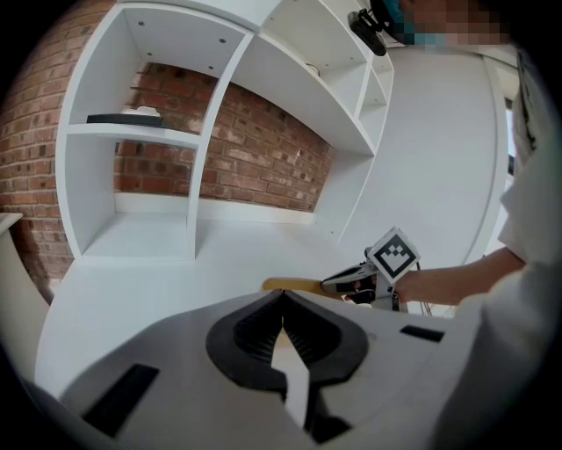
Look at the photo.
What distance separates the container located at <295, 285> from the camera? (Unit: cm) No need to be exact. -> The depth is 26 cm.
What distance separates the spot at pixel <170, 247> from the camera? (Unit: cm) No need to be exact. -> The depth is 27 cm.
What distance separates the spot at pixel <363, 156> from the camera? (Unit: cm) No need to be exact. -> The depth is 60 cm.
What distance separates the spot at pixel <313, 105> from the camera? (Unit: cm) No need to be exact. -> The depth is 36 cm.
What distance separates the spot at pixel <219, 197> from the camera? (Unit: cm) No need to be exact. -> The depth is 54 cm.
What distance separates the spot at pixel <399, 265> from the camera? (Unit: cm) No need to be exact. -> The depth is 16 cm.
